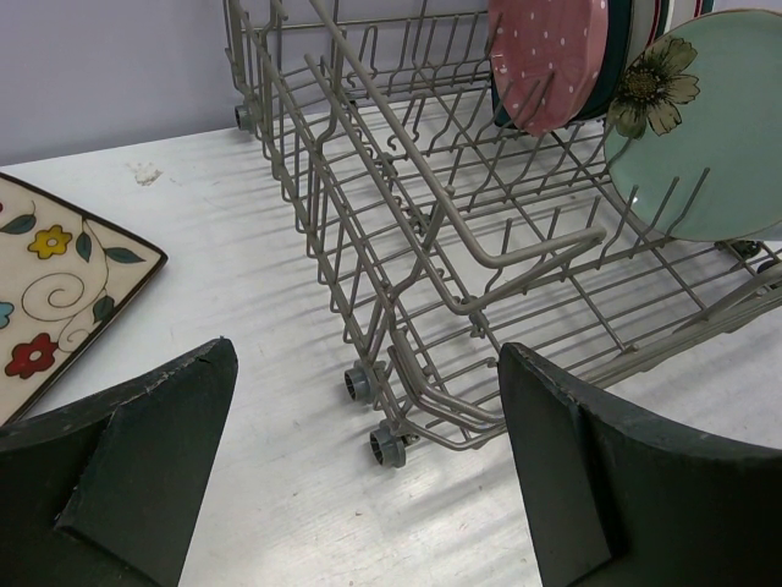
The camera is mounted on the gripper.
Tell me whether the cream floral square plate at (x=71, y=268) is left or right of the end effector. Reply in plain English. In the photo, the cream floral square plate at (x=71, y=268) is found to the left of the gripper.
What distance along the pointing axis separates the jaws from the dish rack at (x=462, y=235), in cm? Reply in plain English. Along the gripper's pointing direction, the dish rack at (x=462, y=235) lies ahead of the fingertips by 5.6 cm.
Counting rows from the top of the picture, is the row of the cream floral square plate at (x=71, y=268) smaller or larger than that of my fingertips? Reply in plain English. The row number is smaller for the cream floral square plate at (x=71, y=268).
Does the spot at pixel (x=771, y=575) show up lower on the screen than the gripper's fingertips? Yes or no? Yes.
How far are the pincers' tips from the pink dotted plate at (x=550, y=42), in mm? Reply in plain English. The pink dotted plate at (x=550, y=42) sits 442 mm from the gripper's fingertips.
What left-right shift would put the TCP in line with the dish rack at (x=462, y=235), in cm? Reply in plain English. The side offset from the fingertips to the dish rack at (x=462, y=235) works out to 3.6 cm to the right.
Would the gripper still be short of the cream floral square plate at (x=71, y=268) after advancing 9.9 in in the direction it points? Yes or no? No.
